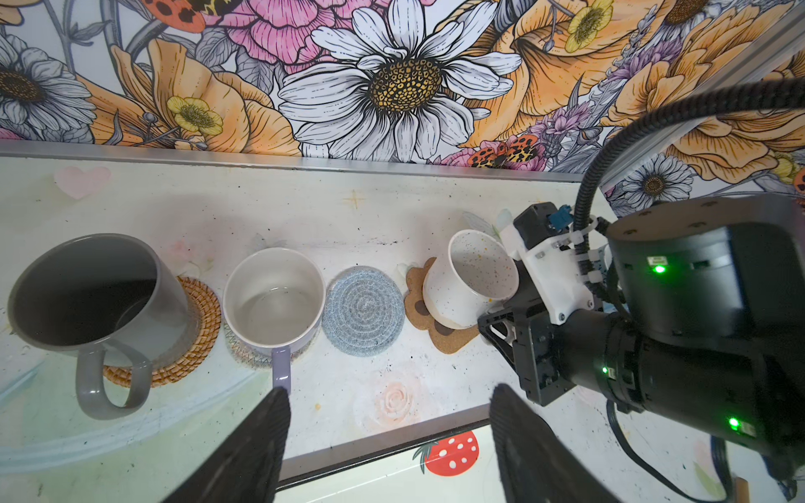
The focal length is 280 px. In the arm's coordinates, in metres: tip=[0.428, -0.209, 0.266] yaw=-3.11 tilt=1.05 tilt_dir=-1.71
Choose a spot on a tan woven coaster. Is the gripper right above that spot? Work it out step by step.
Tan woven coaster: pixel (199, 292)
Where the gripper would land: (325, 426)
Gap right in the image ≈ -0.153 m
Gap up in the image ≈ 0.122 m
Image right, in the arm's axes = (cos(yaw), sin(yaw)) = (cos(-3.11), sin(-3.11)) = (-1.000, -0.032)
Image up, in the arm's axes = (-sin(yaw), cos(yaw)) = (0.032, -1.000)
Move = gap right * image right + gap up * image up = -0.153 * (-1.000, -0.032) + 0.122 * (0.032, -1.000) = (0.157, -0.117) m
Target = tip + move = (0.428, -0.209) + (0.157, -0.117) = (0.585, -0.326) m
Distance to move = sqrt(0.157^2 + (-0.117)^2) = 0.196 m
Lined up (within 0.02 m)? 0.196 >= 0.02, so no
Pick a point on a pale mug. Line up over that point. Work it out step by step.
Pale mug: pixel (471, 296)
Where the gripper would land: (325, 426)
Gap right in the image ≈ 0.126 m
Gap up in the image ≈ 0.104 m
Image right, in the arm's axes = (cos(yaw), sin(yaw)) = (cos(-3.11), sin(-3.11)) = (-1.000, -0.032)
Image up, in the arm's axes = (-sin(yaw), cos(yaw)) = (0.032, -1.000)
Move = gap right * image right + gap up * image up = 0.126 * (-1.000, -0.032) + 0.104 * (0.032, -1.000) = (-0.123, -0.108) m
Target = tip + move = (0.428, -0.209) + (-0.123, -0.108) = (0.305, -0.317) m
Distance to move = sqrt((-0.123)^2 + (-0.108)^2) = 0.164 m
Lined up before the move (within 0.02 m)? 0.164 >= 0.02, so no
